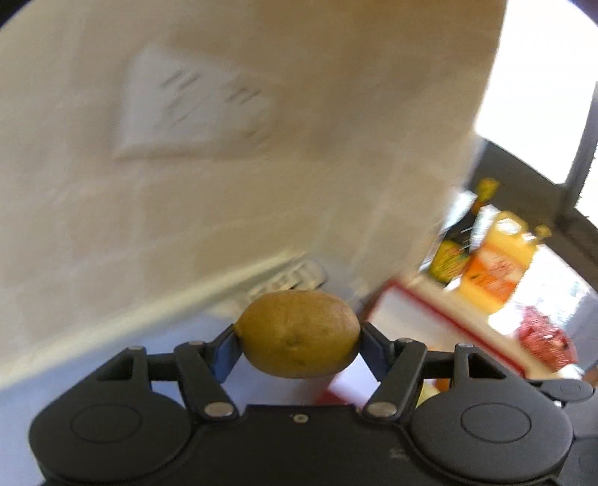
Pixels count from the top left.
Q1. Could a parallel gripper set to 10cm close around the object at 299,333? Yes or no?
A1. yes

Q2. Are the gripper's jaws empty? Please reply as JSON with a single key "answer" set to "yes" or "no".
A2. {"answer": "no"}

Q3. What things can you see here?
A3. I can see a black gripper, an oval yellowish-brown item, a white wall plate with outlets, a dark bottle, an orange jug, a tiled wall and a bright window.

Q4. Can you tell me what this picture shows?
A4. A black gripper holds a yellowish-brown oval item that looks like a potato or fruit, above a light counter by a tiled wall.

Q5. What's the 3D distance the orange jug at 497,269 to the dark bottle at 460,228, in centimetres? Use a full sentence.
A5. distance from the orange jug at 497,269 to the dark bottle at 460,228 is roughly 13cm

